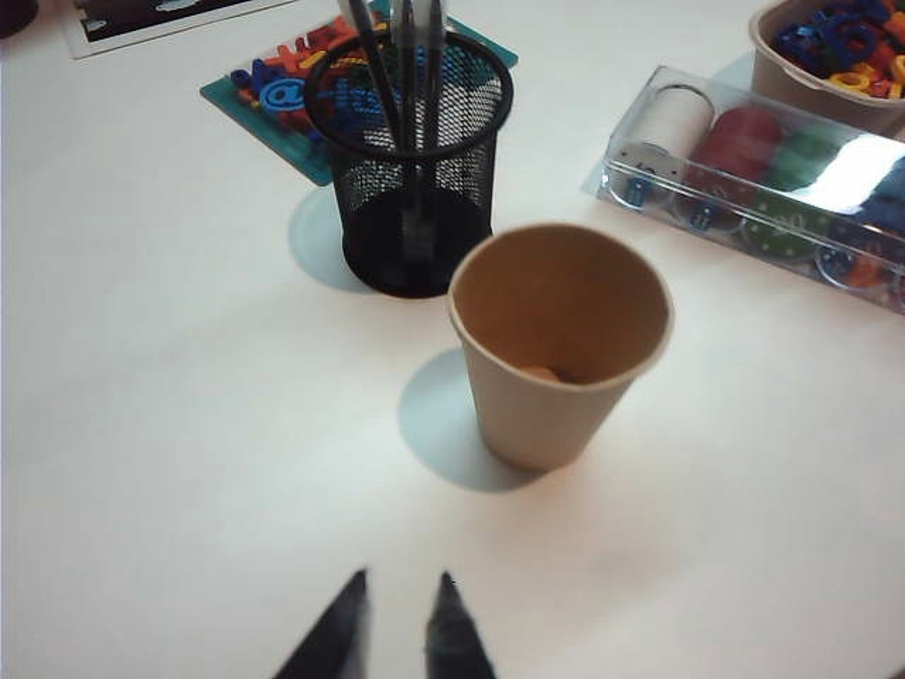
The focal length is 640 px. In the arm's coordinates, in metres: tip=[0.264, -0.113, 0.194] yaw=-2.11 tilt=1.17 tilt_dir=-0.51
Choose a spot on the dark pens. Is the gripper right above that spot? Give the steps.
Dark pens: pixel (406, 85)
Where the gripper would land: below the image
Gap right in the image: about -0.027 m
Gap up in the image: about 0.250 m
Image right, in the arm's axes = (cos(yaw), sin(yaw)) = (cos(-2.11), sin(-2.11)) = (-0.513, -0.858)
Image up, in the arm's axes = (-sin(yaw), cos(yaw)) = (0.858, -0.513)
Move = gap right * image right + gap up * image up = -0.027 * (-0.513, -0.858) + 0.250 * (0.858, -0.513) = (0.228, -0.105) m
New position = tip + move = (0.264, -0.113) + (0.228, -0.105) = (0.492, -0.218) m
Distance to move = sqrt(0.228^2 + (-0.105)^2) = 0.251 m
Lined up (within 0.02 m)? 0.251 >= 0.02, so no
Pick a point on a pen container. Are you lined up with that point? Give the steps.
Pen container: pixel (412, 170)
Where the gripper would land: below the image
Gap right in the image: about -0.020 m
Gap up in the image: about 0.190 m
Image right, in the arm's axes = (cos(yaw), sin(yaw)) = (cos(-2.11), sin(-2.11)) = (-0.513, -0.858)
Image up, in the arm's axes = (-sin(yaw), cos(yaw)) = (0.858, -0.513)
Move = gap right * image right + gap up * image up = -0.020 * (-0.513, -0.858) + 0.190 * (0.858, -0.513) = (0.173, -0.080) m
New position = tip + move = (0.264, -0.113) + (0.173, -0.080) = (0.437, -0.193) m
Distance to move = sqrt(0.173^2 + (-0.080)^2) = 0.191 m
Lined up (within 0.02 m)? 0.191 >= 0.02, so no
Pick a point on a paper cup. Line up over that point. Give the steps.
Paper cup: pixel (559, 347)
Where the gripper would land: below the image
Gap right in the image: about 0.042 m
Gap up in the image: about 0.151 m
Image right, in the arm's axes = (cos(yaw), sin(yaw)) = (cos(-2.11), sin(-2.11)) = (-0.513, -0.858)
Image up, in the arm's axes = (-sin(yaw), cos(yaw)) = (0.858, -0.513)
Move = gap right * image right + gap up * image up = 0.042 * (-0.513, -0.858) + 0.151 * (0.858, -0.513) = (0.108, -0.113) m
New position = tip + move = (0.264, -0.113) + (0.108, -0.113) = (0.372, -0.226) m
Distance to move = sqrt(0.108^2 + (-0.113)^2) = 0.156 m
Already lined up (within 0.02 m)? 0.156 >= 0.02, so no
